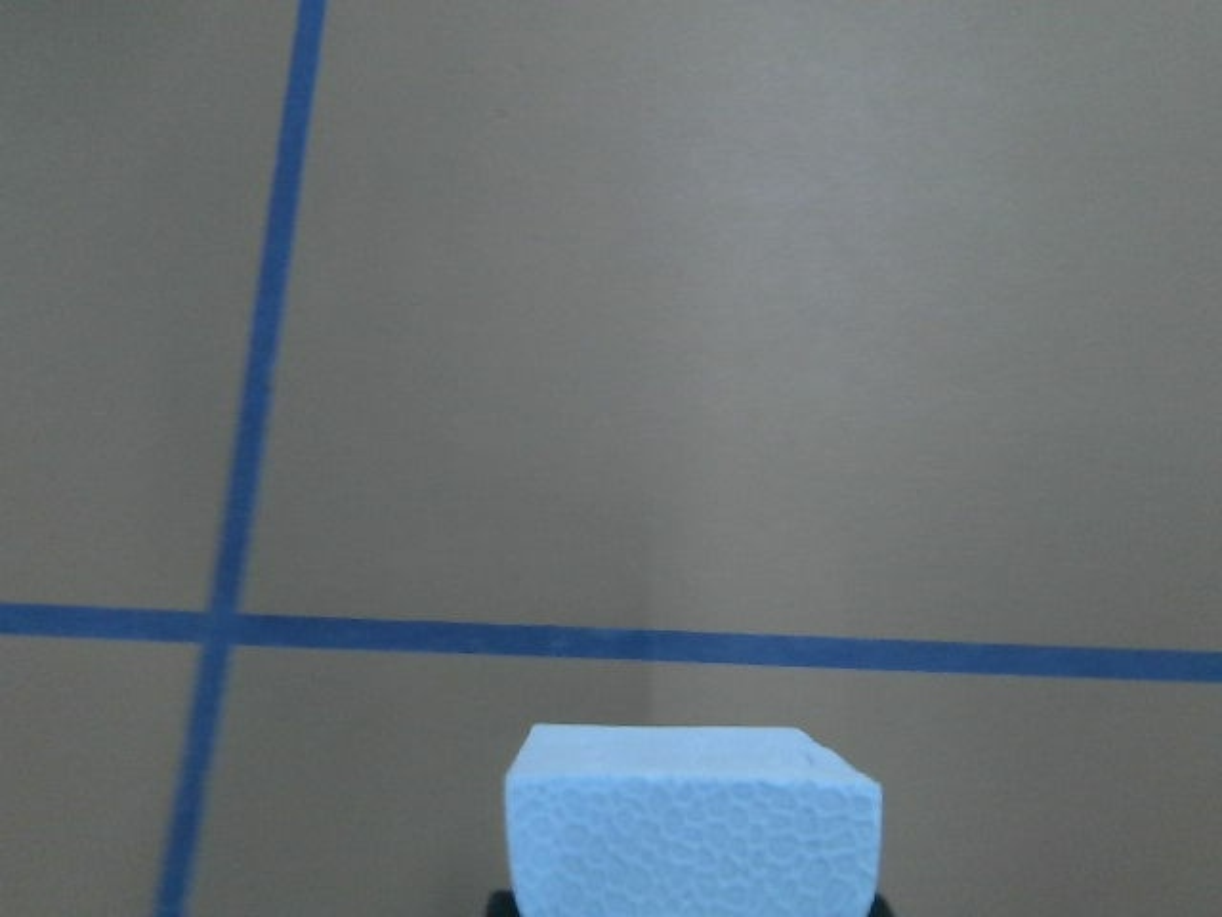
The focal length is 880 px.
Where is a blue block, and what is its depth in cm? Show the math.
Position in the image: (634, 820)
Edges: (506, 820), (881, 820)
Span in pixels = 881 - 506 = 375 px
True span ≈ 6.2 cm
Depth = focal length * true span / span in pixels = 880 * 6.2 / 375 = 14.5 cm
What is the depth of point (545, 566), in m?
0.29
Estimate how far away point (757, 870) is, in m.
0.15
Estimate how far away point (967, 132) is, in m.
0.32
